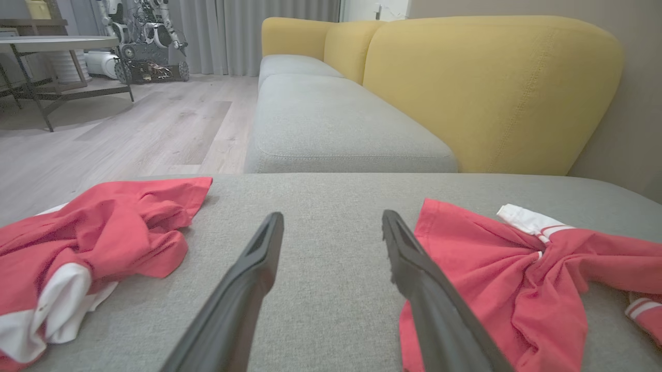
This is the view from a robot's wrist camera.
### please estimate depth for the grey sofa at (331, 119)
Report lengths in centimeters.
The grey sofa at (331, 119) sits about 71.6cm away.

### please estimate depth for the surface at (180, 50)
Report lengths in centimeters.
The surface at (180, 50) sits about 273.4cm away.

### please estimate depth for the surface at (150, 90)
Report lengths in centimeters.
The surface at (150, 90) sits about 229.3cm away.

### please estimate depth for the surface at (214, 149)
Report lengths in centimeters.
The surface at (214, 149) sits about 133.7cm away.

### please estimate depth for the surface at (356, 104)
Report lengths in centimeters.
The surface at (356, 104) sits about 88.6cm away.

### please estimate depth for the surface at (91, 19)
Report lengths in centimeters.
The surface at (91, 19) sits about 266.3cm away.

